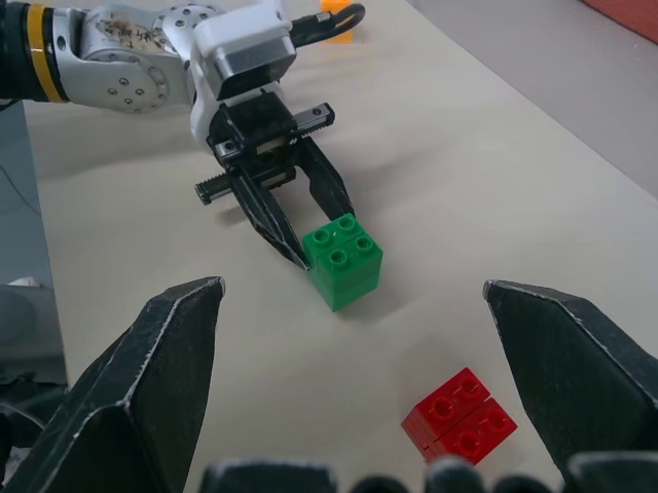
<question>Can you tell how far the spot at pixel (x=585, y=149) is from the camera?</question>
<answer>About 12.4 inches</answer>
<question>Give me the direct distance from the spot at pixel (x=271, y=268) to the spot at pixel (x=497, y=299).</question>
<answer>About 6.3 inches</answer>
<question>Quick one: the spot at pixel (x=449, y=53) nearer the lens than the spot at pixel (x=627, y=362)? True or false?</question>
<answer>False</answer>
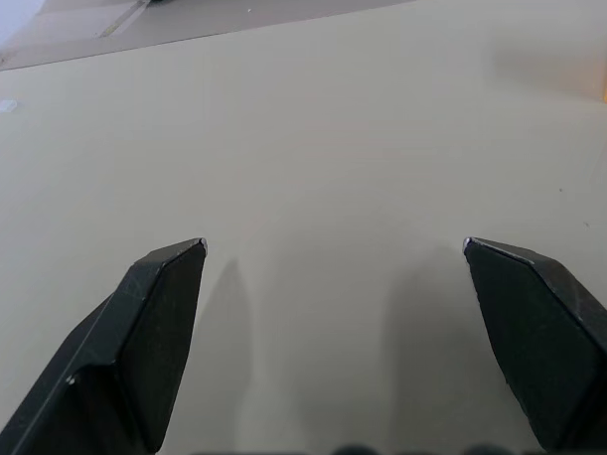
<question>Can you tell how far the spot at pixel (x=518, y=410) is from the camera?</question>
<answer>About 3.1 inches</answer>
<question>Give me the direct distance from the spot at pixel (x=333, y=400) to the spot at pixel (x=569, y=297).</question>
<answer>About 2.2 inches</answer>
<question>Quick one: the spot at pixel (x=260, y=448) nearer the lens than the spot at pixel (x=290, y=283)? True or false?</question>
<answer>True</answer>
